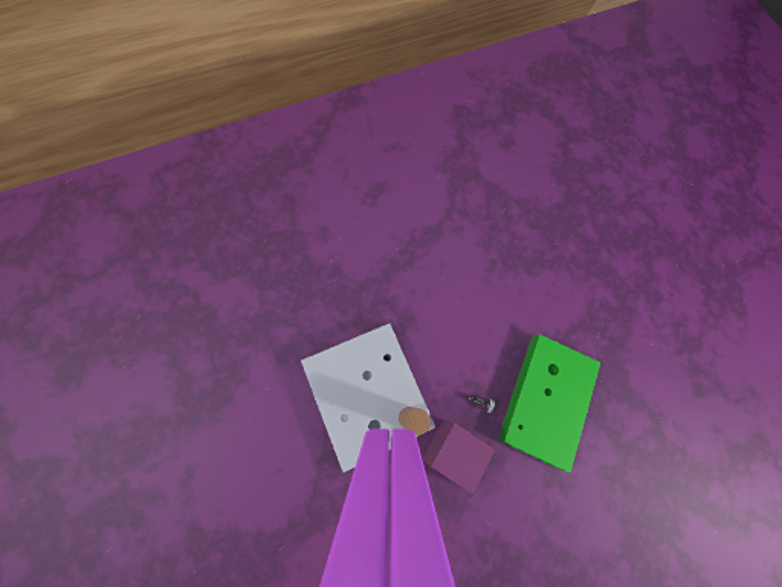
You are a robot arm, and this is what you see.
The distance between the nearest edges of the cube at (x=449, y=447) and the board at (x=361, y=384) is 6 mm.
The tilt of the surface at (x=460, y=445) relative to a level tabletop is 0°.
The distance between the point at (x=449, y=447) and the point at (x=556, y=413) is 110 mm.
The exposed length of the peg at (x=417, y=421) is 43 mm.
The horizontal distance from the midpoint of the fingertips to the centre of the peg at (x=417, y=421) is 38 mm.
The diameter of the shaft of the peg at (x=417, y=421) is 19 mm.
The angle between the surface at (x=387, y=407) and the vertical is 90°.
